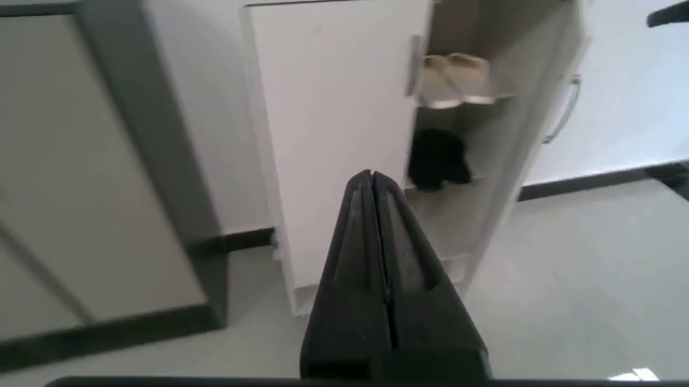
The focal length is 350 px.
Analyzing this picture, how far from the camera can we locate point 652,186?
1197 millimetres

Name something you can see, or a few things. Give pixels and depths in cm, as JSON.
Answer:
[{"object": "white slippers", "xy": [458, 77], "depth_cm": 64.6}]

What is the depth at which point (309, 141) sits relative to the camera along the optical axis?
1.751ft

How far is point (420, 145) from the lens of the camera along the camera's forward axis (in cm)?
80.8

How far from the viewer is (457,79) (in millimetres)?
643

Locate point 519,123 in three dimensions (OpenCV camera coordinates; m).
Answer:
(0.315, -0.135, 0.628)

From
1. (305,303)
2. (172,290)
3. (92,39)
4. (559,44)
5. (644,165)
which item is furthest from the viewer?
(644,165)

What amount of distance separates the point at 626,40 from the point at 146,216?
3.687 ft

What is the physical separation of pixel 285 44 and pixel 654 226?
4.103 ft

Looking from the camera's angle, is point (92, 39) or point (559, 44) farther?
point (559, 44)

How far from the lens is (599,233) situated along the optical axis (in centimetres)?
106.9

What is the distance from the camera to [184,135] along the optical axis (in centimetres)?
72.0

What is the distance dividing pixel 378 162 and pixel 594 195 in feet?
3.175

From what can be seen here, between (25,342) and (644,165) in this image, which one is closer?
(25,342)

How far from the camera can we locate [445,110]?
864 mm

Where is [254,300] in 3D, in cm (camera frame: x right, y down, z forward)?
(-22.5, 26.3, 92.9)

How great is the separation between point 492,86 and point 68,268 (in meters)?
0.816

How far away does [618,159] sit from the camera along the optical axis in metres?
1.170
